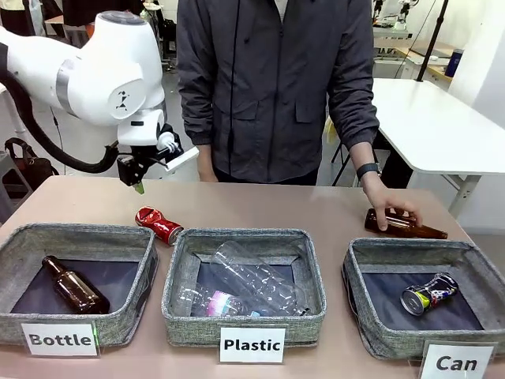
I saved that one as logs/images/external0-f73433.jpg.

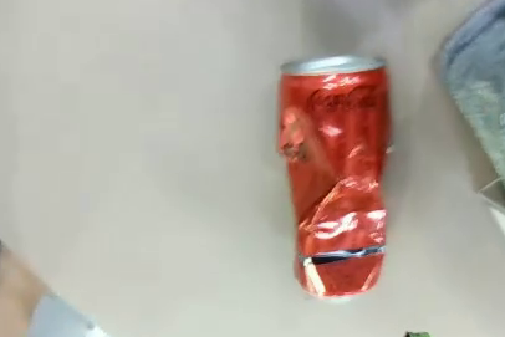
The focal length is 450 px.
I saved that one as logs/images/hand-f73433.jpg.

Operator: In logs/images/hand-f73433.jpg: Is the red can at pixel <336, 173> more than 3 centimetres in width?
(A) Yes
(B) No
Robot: (A)
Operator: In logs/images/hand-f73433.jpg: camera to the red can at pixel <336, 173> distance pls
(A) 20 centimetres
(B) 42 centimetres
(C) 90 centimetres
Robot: (A)
